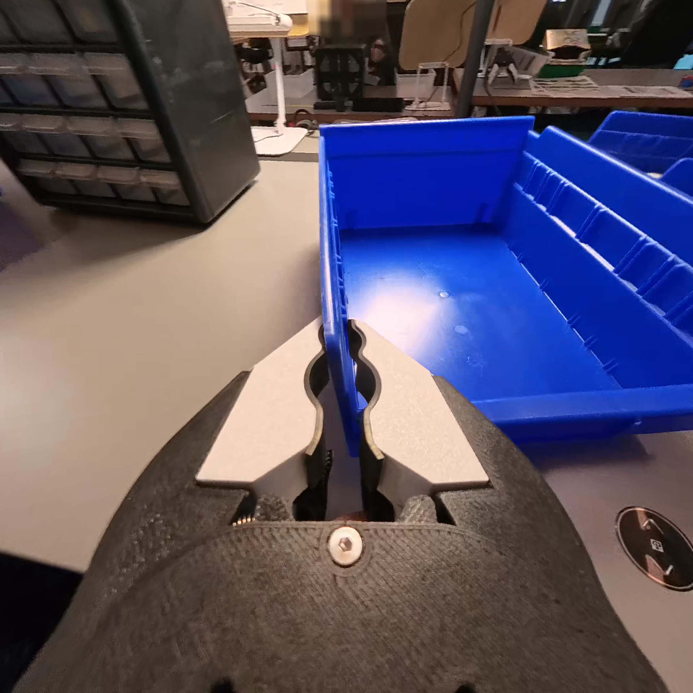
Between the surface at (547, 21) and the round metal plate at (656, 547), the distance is 153.4 inches.
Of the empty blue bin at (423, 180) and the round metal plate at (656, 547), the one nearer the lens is the round metal plate.
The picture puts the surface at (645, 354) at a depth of 7.3 inches.
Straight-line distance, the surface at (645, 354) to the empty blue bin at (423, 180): 9.8 inches.
